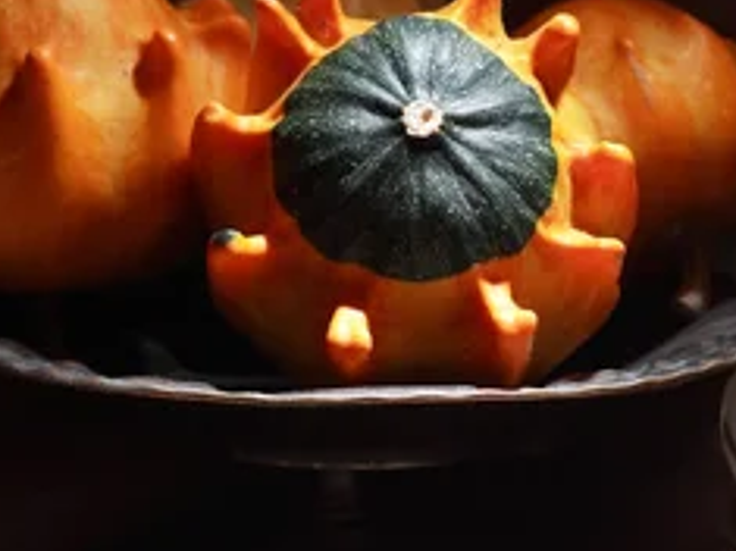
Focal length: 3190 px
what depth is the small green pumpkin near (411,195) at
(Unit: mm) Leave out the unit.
715
